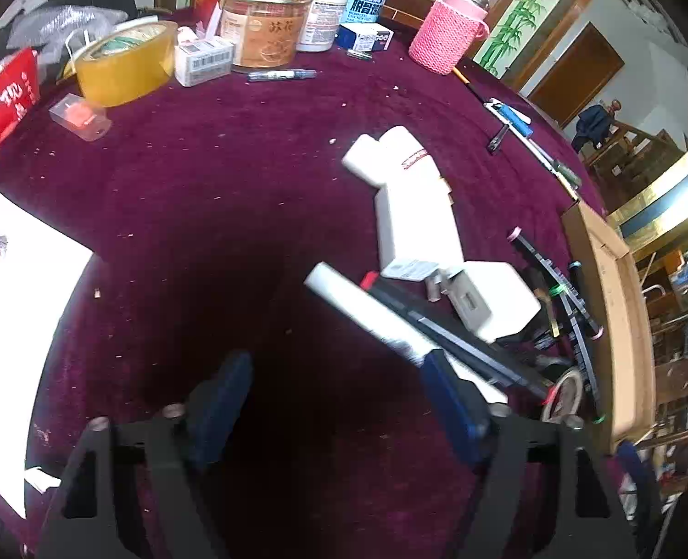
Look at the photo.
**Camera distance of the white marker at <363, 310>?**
14.7 cm

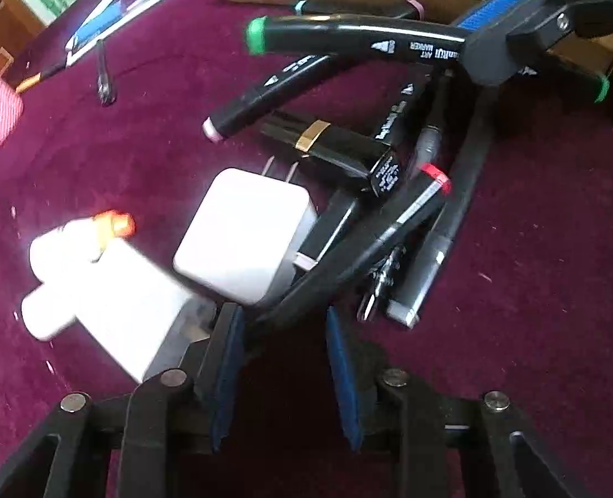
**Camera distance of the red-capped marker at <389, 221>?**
12.1 cm

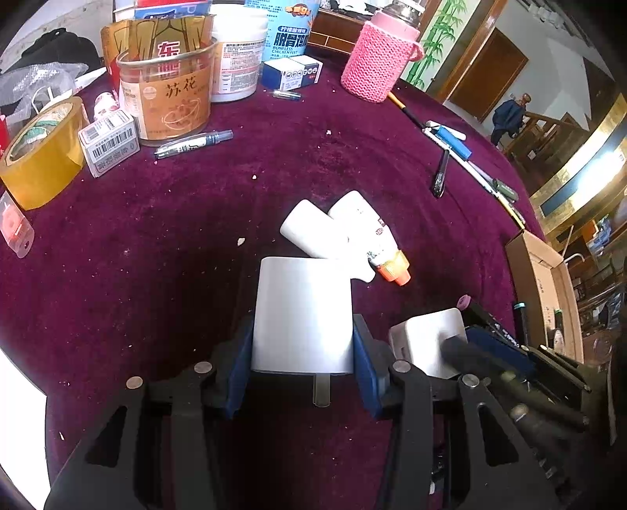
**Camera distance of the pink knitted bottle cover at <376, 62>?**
23.5 cm

